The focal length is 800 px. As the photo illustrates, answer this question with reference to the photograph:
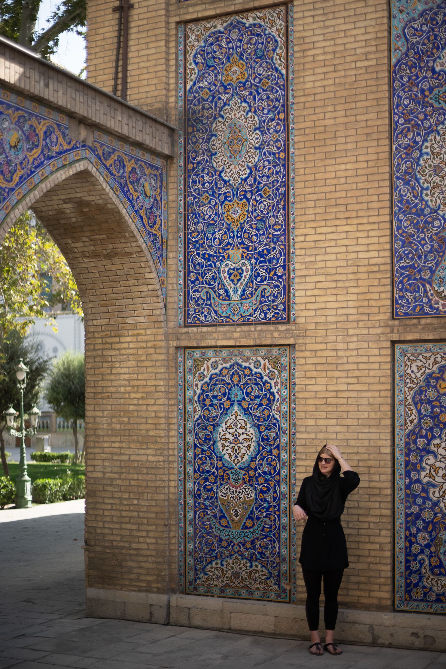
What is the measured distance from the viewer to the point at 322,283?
732cm

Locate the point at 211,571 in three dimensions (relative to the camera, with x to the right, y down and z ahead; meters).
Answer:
(-0.11, 2.27, 7.65)

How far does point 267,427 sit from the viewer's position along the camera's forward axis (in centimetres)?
746

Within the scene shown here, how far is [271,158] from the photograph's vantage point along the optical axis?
7.58 meters

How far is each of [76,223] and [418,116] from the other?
129 inches

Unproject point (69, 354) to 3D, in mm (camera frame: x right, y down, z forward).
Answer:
(-5811, 762, 30141)

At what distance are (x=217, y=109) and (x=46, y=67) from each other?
203 centimetres

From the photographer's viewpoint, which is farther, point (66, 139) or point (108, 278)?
point (108, 278)

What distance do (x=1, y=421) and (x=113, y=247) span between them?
1620cm

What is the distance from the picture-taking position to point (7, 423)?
20517 mm

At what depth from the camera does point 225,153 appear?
779 centimetres

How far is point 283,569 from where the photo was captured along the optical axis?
7345 mm

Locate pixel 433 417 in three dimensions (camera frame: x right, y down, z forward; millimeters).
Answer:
(1819, 713, 6872)

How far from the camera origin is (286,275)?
746 centimetres

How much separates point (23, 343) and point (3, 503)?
706 cm

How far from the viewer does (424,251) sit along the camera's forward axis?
6949mm

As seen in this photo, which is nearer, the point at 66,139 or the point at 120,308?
the point at 66,139

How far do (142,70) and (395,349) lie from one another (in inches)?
150

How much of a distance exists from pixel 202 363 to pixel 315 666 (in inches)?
116

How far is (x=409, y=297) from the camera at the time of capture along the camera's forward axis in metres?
7.00

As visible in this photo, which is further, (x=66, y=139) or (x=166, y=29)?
(x=166, y=29)
